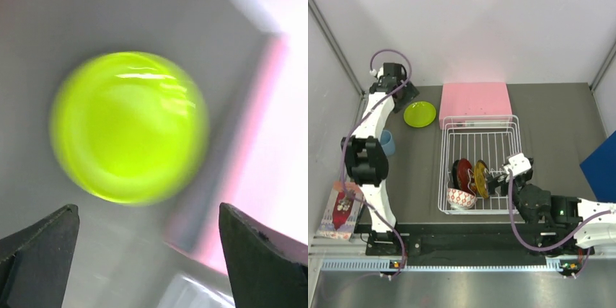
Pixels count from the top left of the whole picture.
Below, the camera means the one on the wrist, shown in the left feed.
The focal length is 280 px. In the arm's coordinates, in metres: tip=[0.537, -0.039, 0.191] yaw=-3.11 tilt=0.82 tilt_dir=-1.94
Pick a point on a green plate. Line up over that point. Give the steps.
Green plate: pixel (129, 126)
Going straight down, the gripper lands at: (93, 175)
Error right in the image ≈ 0.038 m
Error up in the image ≈ 0.050 m
Image right, in the arm's axes = (cos(yaw), sin(yaw)) = (cos(-3.11), sin(-3.11)) = (-1.000, -0.032)
Image up, in the arm's axes = (-sin(yaw), cos(yaw)) = (0.032, -1.000)
Move = error right * image right + error up * image up = 0.038 * (-1.000, -0.032) + 0.050 * (0.032, -1.000) = (-0.036, -0.051) m
Goal = tip + move = (0.537, -0.039) + (-0.036, -0.051) = (0.501, -0.090) m
Length of the move = sqrt((-0.036)^2 + (-0.051)^2) = 0.062 m
Already lined up (within 0.02 m)? 0.062 >= 0.02, so no
